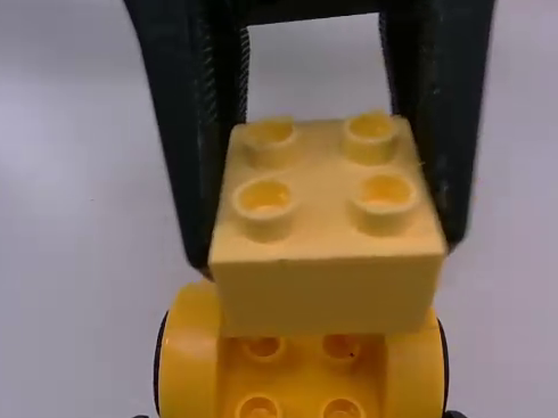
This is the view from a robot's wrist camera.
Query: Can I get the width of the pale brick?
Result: 1.3 inches
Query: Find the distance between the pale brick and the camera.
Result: 2.6 inches
